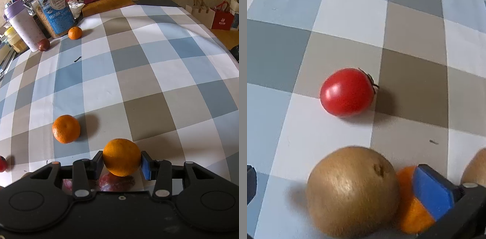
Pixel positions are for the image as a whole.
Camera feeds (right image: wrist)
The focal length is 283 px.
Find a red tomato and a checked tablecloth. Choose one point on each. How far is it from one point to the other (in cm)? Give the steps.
Red tomato: at (346, 92), depth ≈ 18.9 cm
Checked tablecloth: at (265, 16), depth ≈ 24.5 cm
Difference across the image ≈ 10.2 cm
Depth difference = 24.5 − 18.9 = 5.6 cm
Straight-line distance = √(difference across the image² + depth difference²) = √(10.2² + 5.6²) = 11.6 cm
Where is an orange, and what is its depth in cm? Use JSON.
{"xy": [412, 213], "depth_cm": 15.6}
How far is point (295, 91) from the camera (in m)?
0.21
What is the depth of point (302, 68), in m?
0.23
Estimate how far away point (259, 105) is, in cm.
20.6
